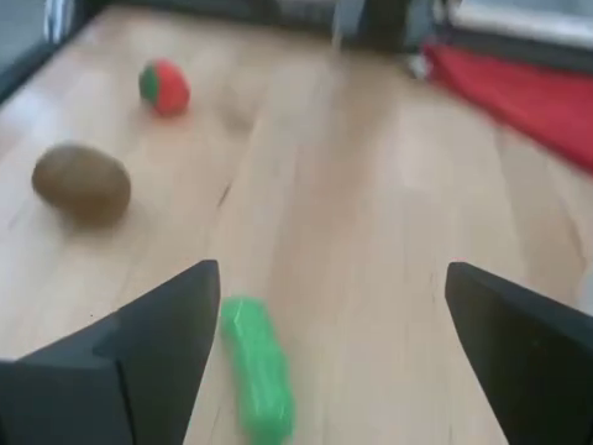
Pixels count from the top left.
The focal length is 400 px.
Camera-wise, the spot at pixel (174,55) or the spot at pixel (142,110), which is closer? the spot at pixel (142,110)
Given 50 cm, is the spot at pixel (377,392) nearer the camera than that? yes
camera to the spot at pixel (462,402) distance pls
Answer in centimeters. 24.2 cm
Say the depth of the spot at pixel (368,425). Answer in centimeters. 22.8 cm
